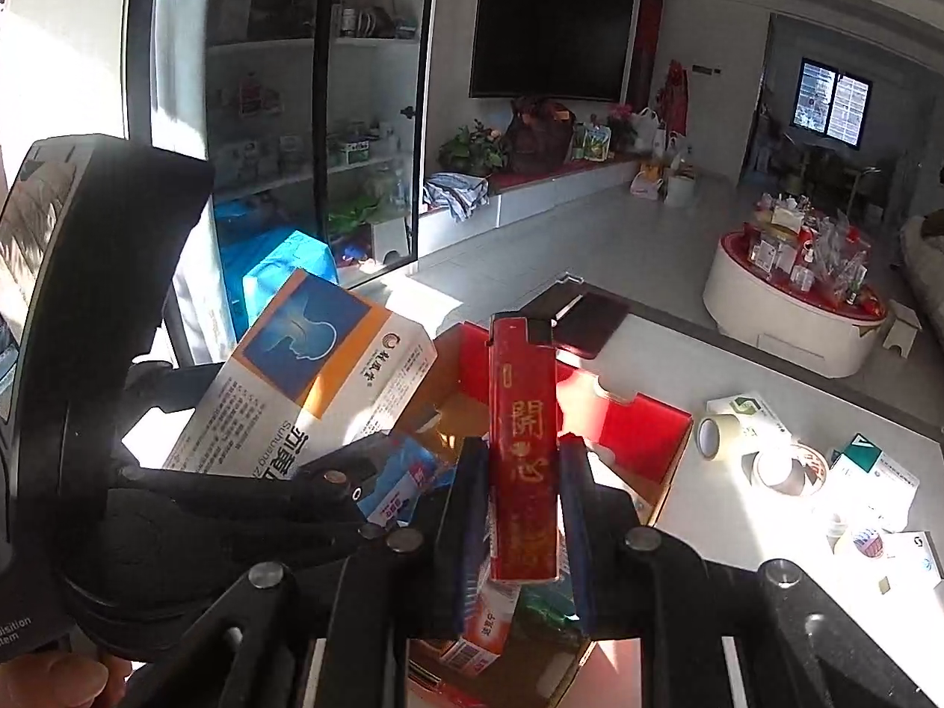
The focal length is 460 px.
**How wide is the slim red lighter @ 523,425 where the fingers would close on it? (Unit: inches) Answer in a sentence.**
A grasp on the slim red lighter @ 523,425 requires a jaw opening of about 0.6 in.

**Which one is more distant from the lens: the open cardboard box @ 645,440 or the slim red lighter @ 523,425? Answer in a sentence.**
Of the open cardboard box @ 645,440 and the slim red lighter @ 523,425, the one farther from the camera is the open cardboard box.

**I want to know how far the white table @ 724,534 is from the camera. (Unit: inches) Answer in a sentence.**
The white table @ 724,534 lies at roughly 14.5 in from the camera.

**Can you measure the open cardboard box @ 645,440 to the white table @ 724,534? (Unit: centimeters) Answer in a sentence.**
The distance separating the open cardboard box @ 645,440 and the white table @ 724,534 is roughly 12.1 cm.

